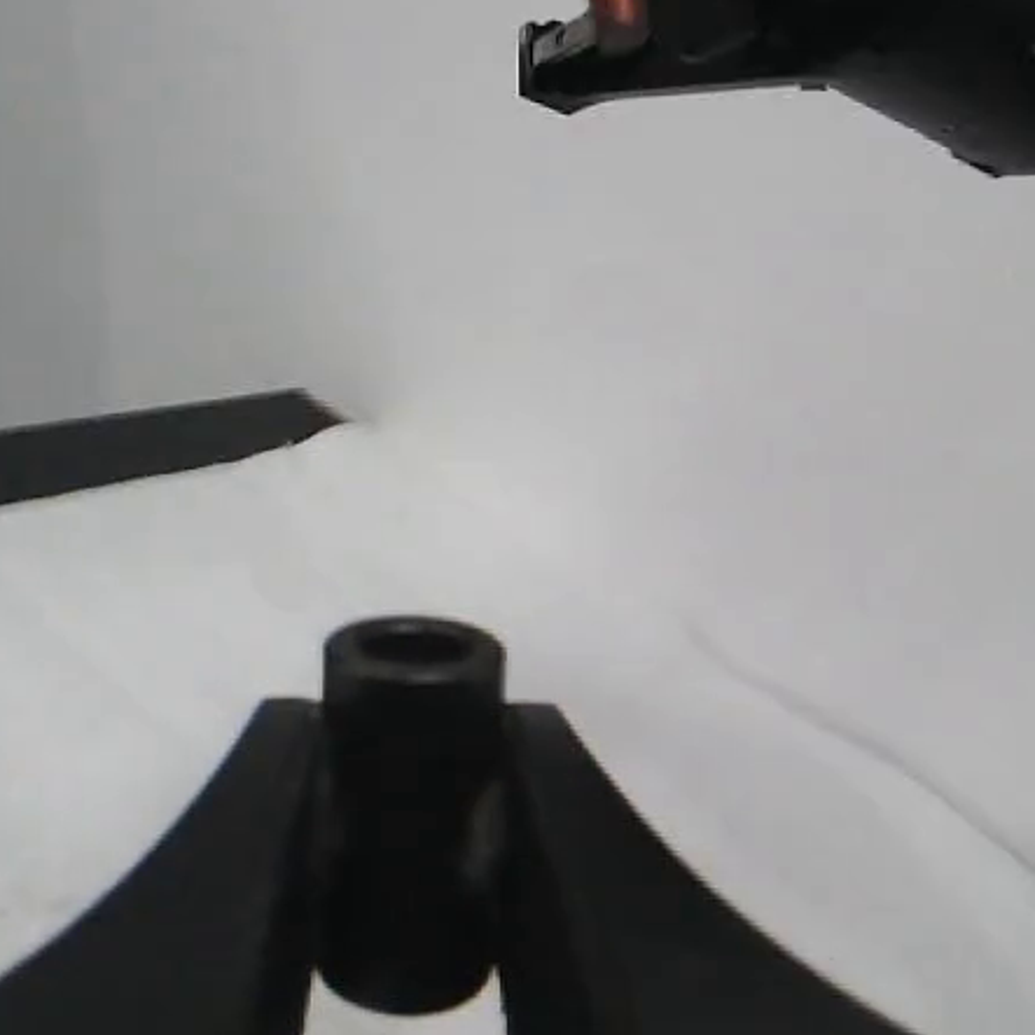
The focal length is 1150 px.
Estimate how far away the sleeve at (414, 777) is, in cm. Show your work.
True span ≈ 3.6 cm
Endpoints: (411, 1015), (417, 618)
Span in pixels = √((417 - 411)² + (1015 - 618)²) = 397 px
Distance = focal length × true span / span in pixels = 1150 × 3.6 / 397 = 10.4 cm
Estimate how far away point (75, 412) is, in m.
0.985
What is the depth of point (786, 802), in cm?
61.9
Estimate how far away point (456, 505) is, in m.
0.775
